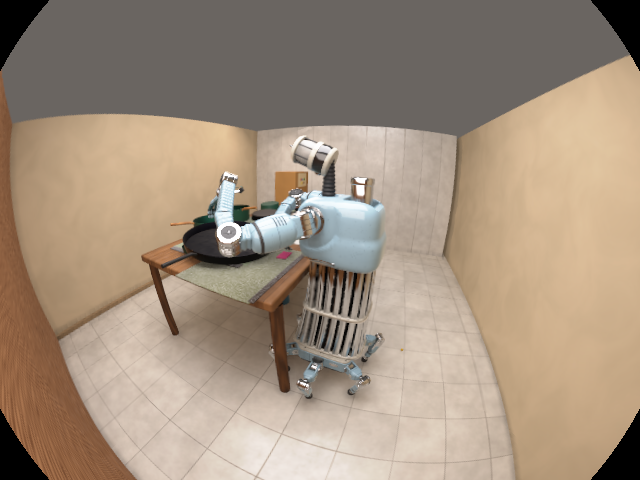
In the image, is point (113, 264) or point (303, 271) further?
point (113, 264)

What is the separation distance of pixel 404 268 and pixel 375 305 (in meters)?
1.06

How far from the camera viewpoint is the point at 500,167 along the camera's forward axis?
146.8 centimetres

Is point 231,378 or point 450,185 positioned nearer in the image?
point 231,378

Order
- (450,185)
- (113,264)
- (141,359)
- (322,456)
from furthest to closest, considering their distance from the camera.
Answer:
(450,185) → (113,264) → (141,359) → (322,456)

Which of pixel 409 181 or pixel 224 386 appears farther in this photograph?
pixel 409 181

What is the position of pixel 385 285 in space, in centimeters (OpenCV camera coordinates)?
(76.2, 52.9, 242.1)

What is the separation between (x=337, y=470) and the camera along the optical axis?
62.2 cm

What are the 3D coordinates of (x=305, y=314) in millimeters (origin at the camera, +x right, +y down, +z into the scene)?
(-78, 401, 1125)

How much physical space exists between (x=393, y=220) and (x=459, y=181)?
1263mm

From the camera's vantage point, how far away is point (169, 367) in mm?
1102

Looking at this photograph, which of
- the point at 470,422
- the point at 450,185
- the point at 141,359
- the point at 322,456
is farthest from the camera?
the point at 450,185

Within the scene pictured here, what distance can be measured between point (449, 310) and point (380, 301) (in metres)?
0.76

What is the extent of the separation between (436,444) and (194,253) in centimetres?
169.3

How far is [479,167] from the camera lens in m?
1.99

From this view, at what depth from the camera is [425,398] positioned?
1007mm

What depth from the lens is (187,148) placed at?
234.3cm

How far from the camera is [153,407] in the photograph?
2.506ft

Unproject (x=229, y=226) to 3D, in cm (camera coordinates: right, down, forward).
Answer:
(-30.4, -4.5, 68.9)

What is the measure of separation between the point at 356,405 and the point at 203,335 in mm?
1276

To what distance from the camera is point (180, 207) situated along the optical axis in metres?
2.44

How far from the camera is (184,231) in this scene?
2.57 m

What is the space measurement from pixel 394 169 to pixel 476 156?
133.2 centimetres
